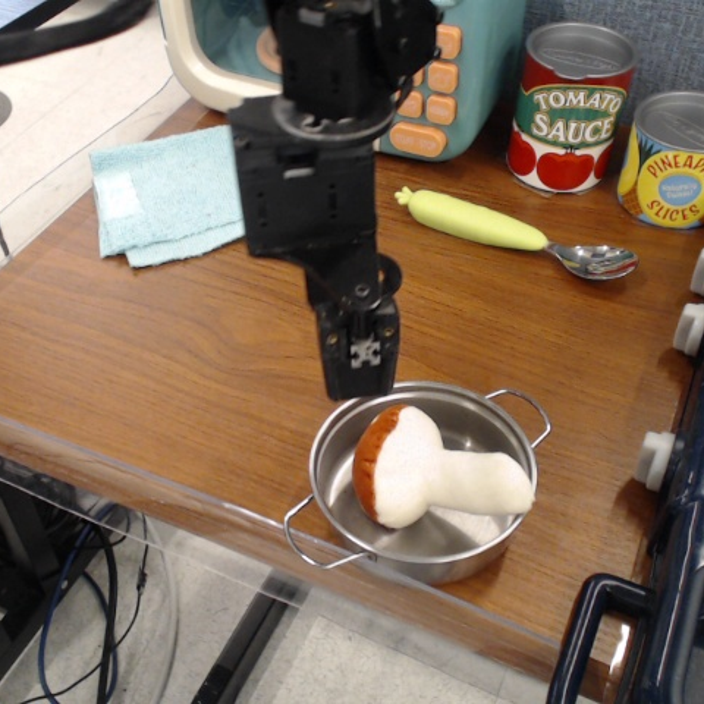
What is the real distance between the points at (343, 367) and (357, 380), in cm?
0.9
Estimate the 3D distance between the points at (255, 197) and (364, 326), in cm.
5.7
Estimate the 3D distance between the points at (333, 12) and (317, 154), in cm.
4.5
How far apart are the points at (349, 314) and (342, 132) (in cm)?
6.1
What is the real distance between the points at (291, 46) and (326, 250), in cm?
6.9
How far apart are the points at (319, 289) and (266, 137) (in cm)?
10.8
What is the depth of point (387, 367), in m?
0.328
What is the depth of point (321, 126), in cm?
28.4
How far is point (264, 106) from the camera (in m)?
0.299
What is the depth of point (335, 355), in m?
0.317
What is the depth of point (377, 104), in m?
0.292
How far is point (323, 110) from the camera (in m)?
0.287
